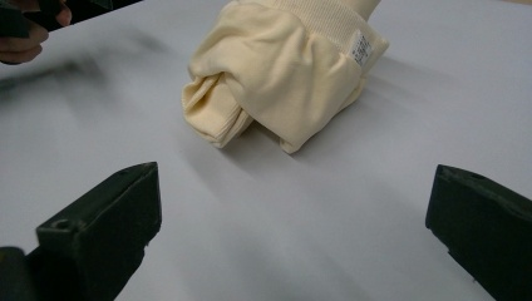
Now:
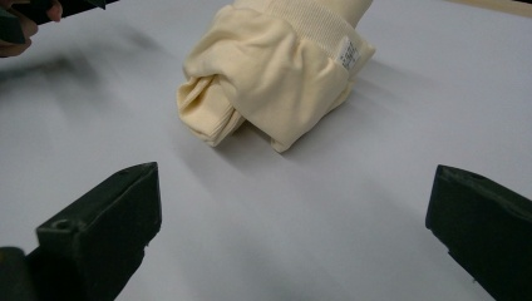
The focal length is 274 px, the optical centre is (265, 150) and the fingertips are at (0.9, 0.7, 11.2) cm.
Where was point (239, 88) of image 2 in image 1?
[245, 86]
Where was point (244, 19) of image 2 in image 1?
[250, 14]
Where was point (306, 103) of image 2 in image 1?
[317, 101]
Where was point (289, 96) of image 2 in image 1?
[299, 93]
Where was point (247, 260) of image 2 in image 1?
[248, 260]
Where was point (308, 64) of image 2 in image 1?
[318, 59]
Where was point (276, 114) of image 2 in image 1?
[285, 113]
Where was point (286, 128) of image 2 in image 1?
[296, 128]
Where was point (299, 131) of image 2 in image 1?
[309, 130]
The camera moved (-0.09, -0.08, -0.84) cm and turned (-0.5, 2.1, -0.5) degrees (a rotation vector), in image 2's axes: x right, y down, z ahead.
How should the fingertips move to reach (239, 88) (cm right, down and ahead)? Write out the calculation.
Same point in image 1: (245, 86)
Lens distortion: small
Without the rotation = (245, 86) rotated by (0.5, -2.1, 0.5) degrees = (235, 83)
Shift in y = 83 - 88 = -5 px, too small to triangulate
Estimated depth: about 16.1 cm
Right of the camera = (x - centre x) * depth / focal length = (239 - 265) * 16.1 / 274 = -1.5 cm
Down from the camera = (y - centre y) * depth / focal length = (88 - 150) * 16.1 / 274 = -3.6 cm
From the fingertips = (right, down, depth) - fingertips = (-1.5, -3.6, 16.1) - (0.9, 0.7, 11.2) = (-2.4, -4.3, 4.9) cm
Would the fingertips close on that exact spot? no
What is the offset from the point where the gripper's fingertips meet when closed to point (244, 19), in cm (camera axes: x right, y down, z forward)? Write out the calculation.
Same point in image 1: (250, 14)
Lens distortion: small
Without the rotation = (250, 14) rotated by (0.5, -2.1, 0.5) degrees = (241, 10)
Shift in y = 10 - 19 = -9 px, too small to triangulate
Estimated depth: about 16.6 cm
Right of the camera = (x - centre x) * depth / focal length = (244 - 265) * 16.6 / 274 = -1.3 cm
Down from the camera = (y - centre y) * depth / focal length = (19 - 150) * 16.6 / 274 = -7.9 cm
From the fingertips = (right, down, depth) - fingertips = (-1.3, -7.9, 16.6) - (0.9, 0.7, 11.2) = (-2.2, -8.6, 5.4) cm
Would the fingertips close on that exact spot? no
